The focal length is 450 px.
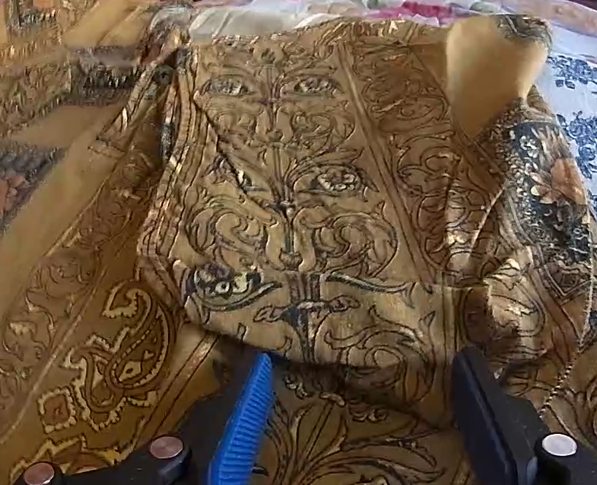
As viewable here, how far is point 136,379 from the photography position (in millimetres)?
155

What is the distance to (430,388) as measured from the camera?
0.392ft

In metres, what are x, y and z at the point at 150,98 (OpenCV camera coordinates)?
(-0.093, -0.087, 0.258)

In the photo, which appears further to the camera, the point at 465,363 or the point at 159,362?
the point at 159,362

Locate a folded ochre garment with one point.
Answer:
[335, 202]

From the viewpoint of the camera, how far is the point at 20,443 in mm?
142

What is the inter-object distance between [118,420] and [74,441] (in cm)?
2.1

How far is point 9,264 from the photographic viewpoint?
0.676 ft

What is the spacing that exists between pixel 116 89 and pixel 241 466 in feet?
0.928

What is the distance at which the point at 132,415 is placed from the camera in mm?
146

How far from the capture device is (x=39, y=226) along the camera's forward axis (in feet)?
0.722

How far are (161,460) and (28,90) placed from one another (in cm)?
35.5

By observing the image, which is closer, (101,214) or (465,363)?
(465,363)

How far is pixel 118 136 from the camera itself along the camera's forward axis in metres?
0.250

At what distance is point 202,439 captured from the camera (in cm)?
7.9

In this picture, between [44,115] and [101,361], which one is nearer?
[101,361]

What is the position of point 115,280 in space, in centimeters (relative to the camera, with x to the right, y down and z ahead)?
(-8.1, 1.6, 18.7)

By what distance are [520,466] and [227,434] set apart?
0.176 ft
